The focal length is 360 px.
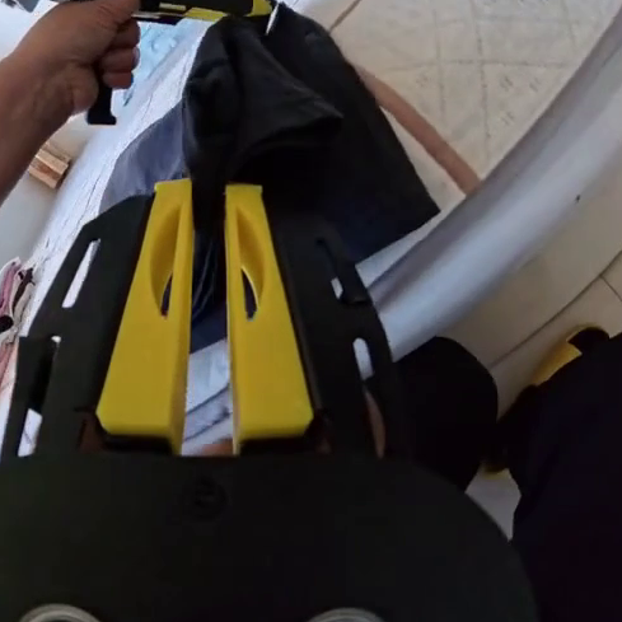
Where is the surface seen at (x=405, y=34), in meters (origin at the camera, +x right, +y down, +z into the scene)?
(0.067, -0.157, 0.171)

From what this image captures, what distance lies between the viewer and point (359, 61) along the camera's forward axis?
19.1 cm

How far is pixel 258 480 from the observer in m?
0.054

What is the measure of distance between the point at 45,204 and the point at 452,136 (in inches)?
89.83

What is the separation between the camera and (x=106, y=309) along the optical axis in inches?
2.76

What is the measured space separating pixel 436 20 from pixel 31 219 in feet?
7.059

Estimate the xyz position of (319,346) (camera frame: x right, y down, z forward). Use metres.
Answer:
(0.002, 0.008, 0.078)

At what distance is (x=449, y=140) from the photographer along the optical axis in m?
0.171

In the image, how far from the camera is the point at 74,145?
71.47 inches

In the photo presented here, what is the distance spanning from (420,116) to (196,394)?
0.241 metres

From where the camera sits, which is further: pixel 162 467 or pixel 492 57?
pixel 492 57

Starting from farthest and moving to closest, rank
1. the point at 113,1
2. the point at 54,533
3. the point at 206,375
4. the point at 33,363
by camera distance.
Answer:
the point at 206,375 > the point at 113,1 > the point at 33,363 > the point at 54,533

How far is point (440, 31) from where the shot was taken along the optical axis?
0.159 m

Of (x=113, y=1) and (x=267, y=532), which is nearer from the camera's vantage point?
(x=267, y=532)

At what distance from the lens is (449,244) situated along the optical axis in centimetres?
20.1

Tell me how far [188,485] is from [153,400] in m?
0.019

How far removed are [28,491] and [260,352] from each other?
0.051 meters

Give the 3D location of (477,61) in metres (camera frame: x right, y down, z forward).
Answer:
(0.099, -0.123, 0.154)

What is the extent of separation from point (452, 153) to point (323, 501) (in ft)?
0.578

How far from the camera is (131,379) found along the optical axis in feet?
0.209

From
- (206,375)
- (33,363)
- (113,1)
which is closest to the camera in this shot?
(33,363)

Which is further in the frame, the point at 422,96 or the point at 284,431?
the point at 422,96

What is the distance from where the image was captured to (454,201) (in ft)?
0.587
